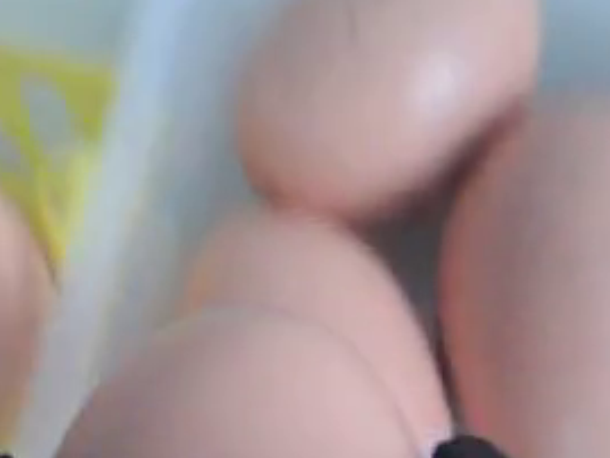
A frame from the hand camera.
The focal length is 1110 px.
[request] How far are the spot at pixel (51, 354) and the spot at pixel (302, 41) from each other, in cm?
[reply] 6.2 cm
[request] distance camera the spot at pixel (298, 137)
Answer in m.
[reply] 0.178 m
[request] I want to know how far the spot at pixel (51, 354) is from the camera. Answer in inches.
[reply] 6.3 in
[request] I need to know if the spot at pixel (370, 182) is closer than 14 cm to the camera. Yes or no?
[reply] No
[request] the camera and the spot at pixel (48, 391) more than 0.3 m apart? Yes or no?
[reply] No
